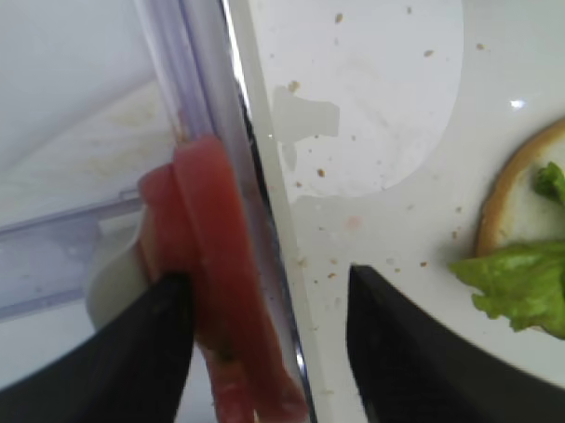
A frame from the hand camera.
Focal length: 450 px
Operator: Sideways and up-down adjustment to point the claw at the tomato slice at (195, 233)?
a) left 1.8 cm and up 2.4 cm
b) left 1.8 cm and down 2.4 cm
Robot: a
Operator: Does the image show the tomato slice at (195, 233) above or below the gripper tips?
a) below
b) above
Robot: b
